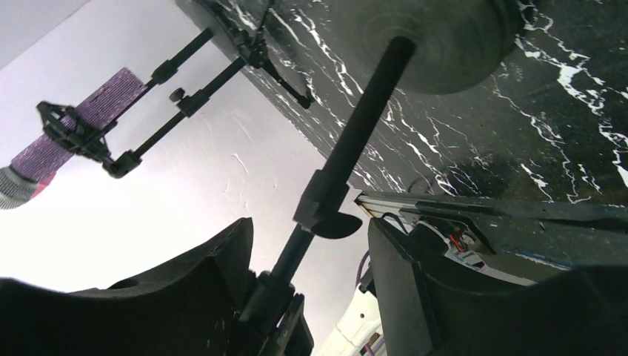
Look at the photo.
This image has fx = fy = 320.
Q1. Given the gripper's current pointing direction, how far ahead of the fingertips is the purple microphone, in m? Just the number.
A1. 0.181

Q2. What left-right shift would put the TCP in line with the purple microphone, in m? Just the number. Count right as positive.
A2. -0.352

